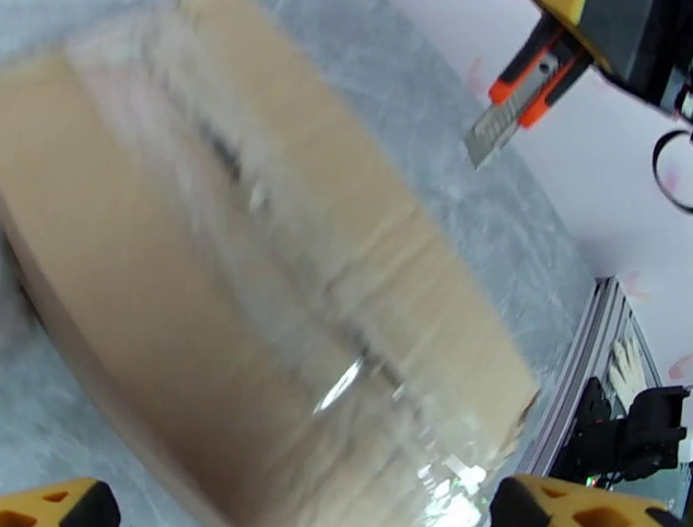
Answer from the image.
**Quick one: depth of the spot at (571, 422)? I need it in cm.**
I'd say 46.9 centimetres.

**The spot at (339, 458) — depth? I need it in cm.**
Roughly 13.1 centimetres from the viewpoint.

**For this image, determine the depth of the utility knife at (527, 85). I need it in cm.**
The depth is 20.8 centimetres.

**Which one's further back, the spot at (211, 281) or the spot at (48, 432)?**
It's the spot at (48, 432).

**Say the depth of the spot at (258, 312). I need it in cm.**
Roughly 13.5 centimetres.

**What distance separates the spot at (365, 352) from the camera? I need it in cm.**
Approximately 14.9 centimetres.

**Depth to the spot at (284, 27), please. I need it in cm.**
The depth is 43.1 centimetres.

